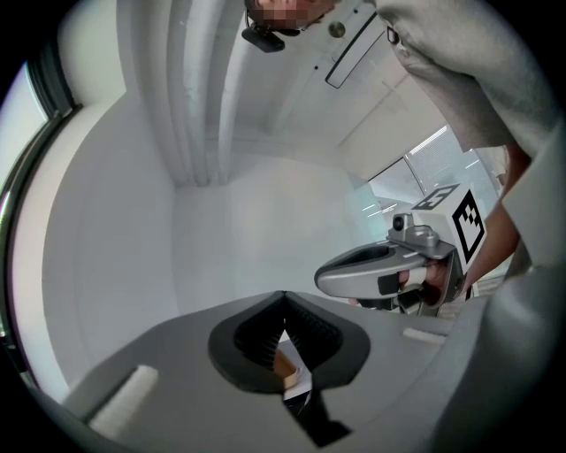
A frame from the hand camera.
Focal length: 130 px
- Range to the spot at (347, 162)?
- Roughly 227 cm.
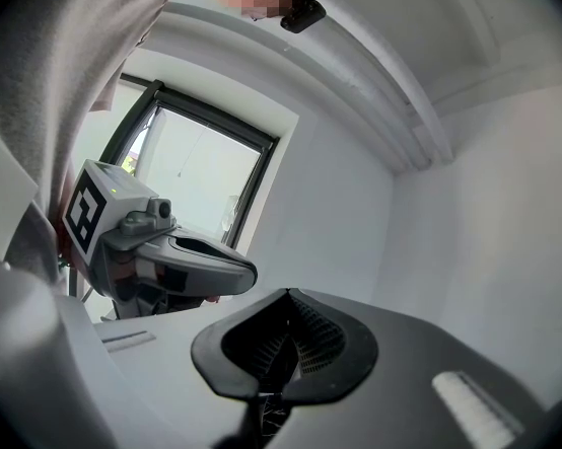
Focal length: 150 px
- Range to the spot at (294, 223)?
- Roughly 70 cm.
